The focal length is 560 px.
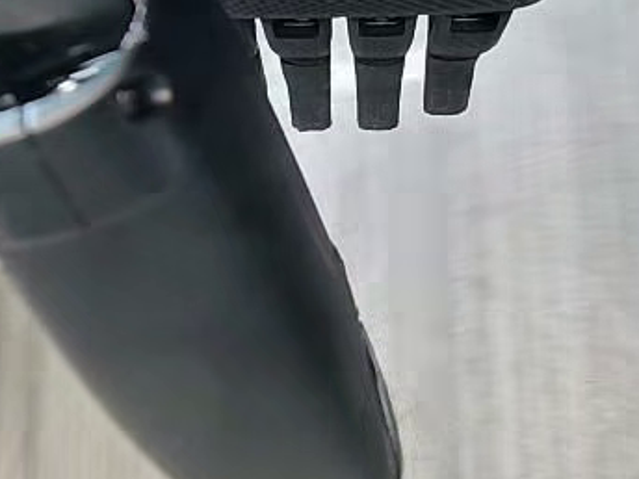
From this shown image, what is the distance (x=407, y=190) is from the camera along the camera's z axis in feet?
2.45

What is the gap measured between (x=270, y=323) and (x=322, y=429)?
1.9cm

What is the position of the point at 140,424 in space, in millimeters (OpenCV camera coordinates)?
(-20, 21, 67)

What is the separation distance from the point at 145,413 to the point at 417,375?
27.65 inches

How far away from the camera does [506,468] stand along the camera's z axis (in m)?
0.67

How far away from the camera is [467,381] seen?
695 mm

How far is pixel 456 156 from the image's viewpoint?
70.4 centimetres

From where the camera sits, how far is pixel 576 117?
0.61 m

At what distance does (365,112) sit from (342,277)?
107 mm

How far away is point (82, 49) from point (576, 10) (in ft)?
2.25

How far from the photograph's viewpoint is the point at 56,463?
3.982 feet

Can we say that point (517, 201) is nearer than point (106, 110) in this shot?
No

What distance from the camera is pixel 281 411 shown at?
6.8 centimetres

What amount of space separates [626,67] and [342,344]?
638 mm

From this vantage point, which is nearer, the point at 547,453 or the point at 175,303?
the point at 175,303

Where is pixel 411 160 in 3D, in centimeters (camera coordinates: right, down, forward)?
(12.2, -10.7, 74.4)

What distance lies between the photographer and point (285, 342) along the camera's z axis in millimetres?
64

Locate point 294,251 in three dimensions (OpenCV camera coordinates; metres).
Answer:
(-0.003, 0.001, 0.063)

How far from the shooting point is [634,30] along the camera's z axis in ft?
1.88

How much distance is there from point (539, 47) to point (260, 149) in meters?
0.67

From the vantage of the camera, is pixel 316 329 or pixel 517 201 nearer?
pixel 316 329
